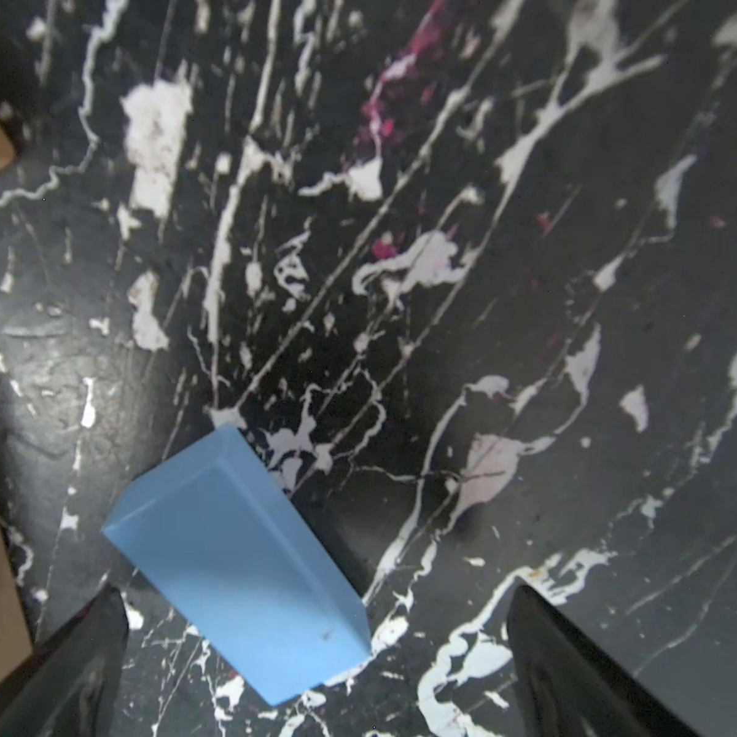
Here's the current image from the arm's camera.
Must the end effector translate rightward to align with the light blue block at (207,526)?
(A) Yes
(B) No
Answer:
(B)
